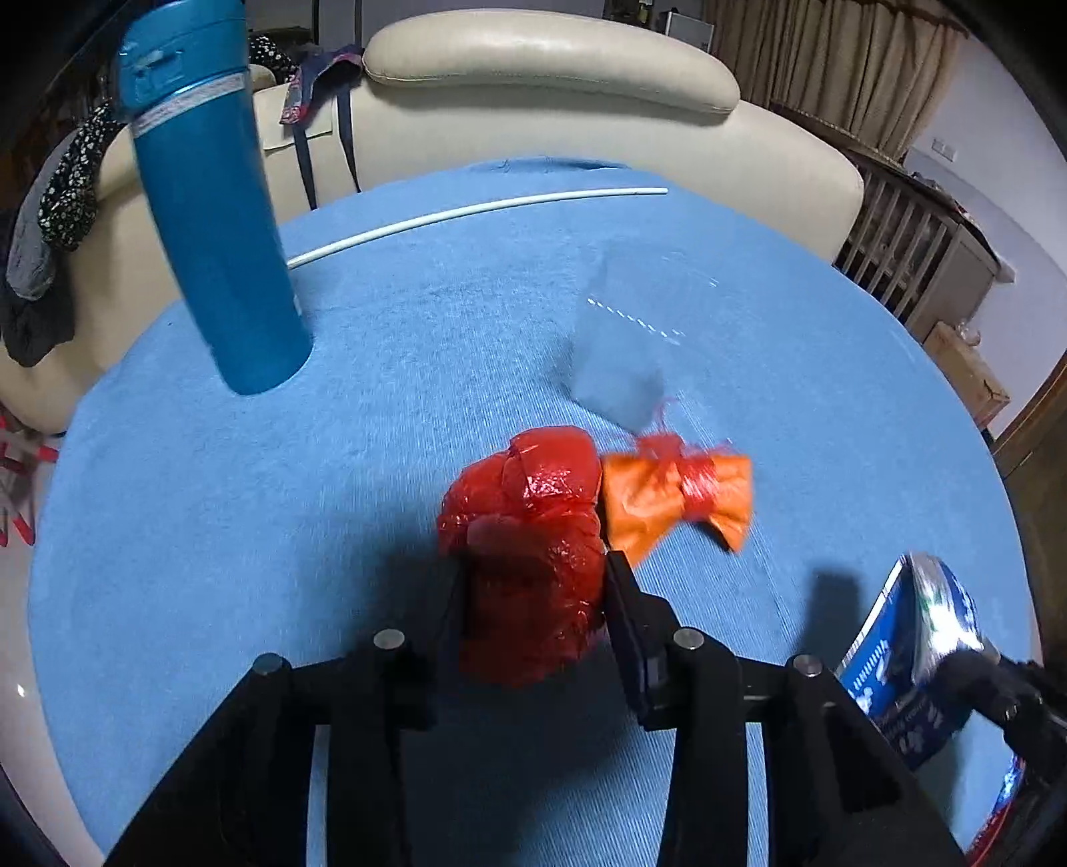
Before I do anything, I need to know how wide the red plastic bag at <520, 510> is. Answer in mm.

35mm

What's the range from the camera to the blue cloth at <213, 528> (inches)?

5.8in

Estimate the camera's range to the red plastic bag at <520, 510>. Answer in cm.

11.2cm

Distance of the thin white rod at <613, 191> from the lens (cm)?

40.8cm

